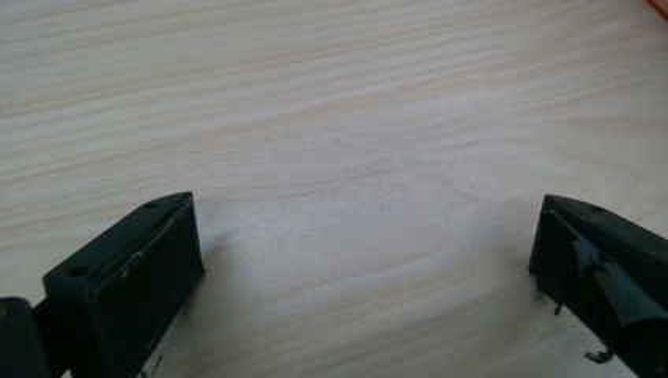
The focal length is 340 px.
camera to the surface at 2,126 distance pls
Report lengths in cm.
13.7 centimetres
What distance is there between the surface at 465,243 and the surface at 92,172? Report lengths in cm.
14.3 centimetres
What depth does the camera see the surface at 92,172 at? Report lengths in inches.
5.1 inches
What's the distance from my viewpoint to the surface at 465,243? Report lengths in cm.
12.4 centimetres
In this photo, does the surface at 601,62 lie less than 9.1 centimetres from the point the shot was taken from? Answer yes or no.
No
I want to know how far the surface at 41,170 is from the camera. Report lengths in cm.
12.9 centimetres
